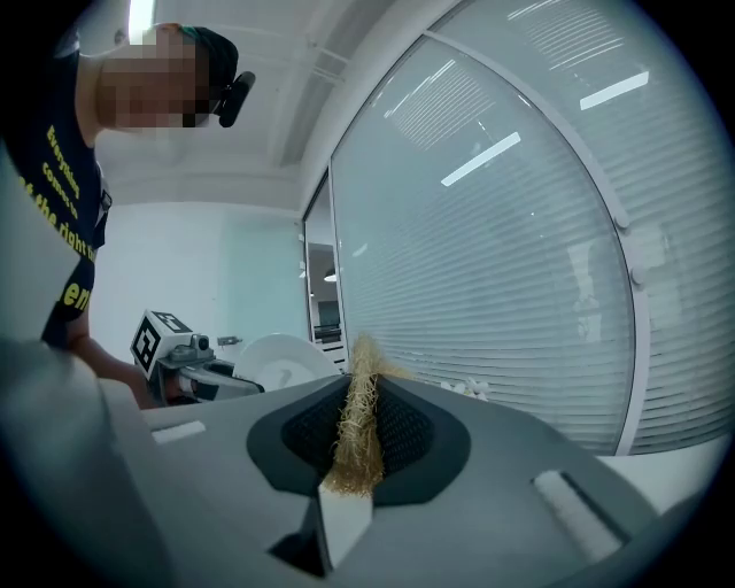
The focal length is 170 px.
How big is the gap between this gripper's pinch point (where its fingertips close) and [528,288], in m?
0.394

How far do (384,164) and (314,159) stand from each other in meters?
1.317

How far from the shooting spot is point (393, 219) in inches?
24.86

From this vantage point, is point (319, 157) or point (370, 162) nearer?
point (370, 162)

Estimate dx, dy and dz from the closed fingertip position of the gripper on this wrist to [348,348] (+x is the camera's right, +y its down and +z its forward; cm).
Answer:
(-10.2, 27.6, 85.3)

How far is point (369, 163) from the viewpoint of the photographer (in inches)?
29.22

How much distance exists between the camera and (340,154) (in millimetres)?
1010

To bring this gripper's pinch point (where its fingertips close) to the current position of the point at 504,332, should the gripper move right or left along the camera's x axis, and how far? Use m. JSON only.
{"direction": "right", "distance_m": 0.321}

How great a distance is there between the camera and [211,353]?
0.205m

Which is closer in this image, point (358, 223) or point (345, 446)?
point (345, 446)

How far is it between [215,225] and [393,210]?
182.3cm

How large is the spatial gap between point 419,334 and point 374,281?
0.300 metres

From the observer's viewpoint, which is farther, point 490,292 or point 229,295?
point 229,295

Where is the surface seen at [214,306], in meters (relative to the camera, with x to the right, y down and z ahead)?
(-1.383, 0.135, 1.260)

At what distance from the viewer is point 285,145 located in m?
1.720

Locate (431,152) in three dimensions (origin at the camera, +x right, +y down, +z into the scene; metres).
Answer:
(0.208, -0.455, 0.458)

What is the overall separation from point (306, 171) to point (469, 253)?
2106mm

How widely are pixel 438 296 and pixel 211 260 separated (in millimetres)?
1893

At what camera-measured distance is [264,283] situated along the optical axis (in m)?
1.545

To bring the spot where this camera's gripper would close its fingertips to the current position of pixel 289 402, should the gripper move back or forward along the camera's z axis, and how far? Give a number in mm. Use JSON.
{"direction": "back", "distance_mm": 38}

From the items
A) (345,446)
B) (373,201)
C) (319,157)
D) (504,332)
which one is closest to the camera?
(345,446)

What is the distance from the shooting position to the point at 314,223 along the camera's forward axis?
188.8 centimetres

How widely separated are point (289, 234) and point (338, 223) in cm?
102.9

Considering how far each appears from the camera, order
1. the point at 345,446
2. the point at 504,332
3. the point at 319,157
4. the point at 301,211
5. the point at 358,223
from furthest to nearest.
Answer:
the point at 301,211 > the point at 319,157 > the point at 358,223 > the point at 504,332 > the point at 345,446

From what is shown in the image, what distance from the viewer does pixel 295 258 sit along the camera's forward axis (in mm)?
1763

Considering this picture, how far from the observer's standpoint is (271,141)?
62.45 inches

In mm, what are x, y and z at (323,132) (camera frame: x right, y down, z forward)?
(-429, -1540, 1305)
